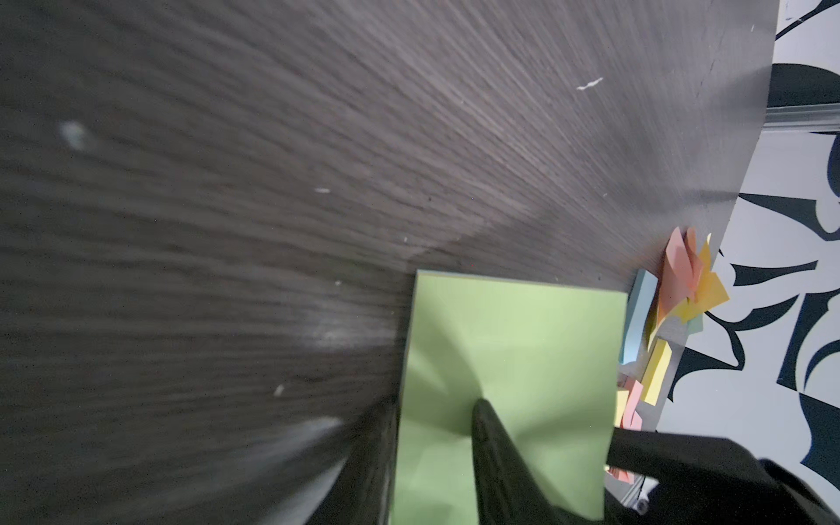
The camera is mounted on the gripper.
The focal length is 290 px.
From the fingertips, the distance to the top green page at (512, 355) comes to three centimetres.
